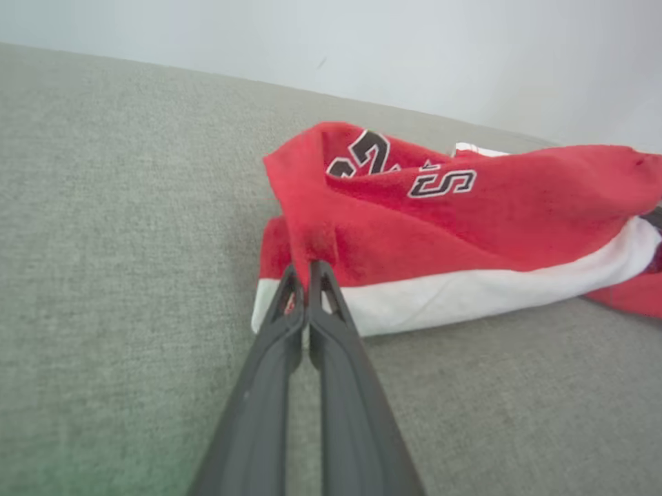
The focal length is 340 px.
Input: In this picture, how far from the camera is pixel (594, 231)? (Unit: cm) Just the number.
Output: 17.5
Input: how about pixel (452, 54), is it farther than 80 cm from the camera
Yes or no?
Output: no
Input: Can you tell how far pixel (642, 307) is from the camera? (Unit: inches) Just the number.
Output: 8.3
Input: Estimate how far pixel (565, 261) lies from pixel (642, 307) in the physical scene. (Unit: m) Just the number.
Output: 0.087
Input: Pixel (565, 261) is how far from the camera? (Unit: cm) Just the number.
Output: 17.4
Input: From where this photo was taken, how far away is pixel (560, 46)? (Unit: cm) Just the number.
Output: 63.2
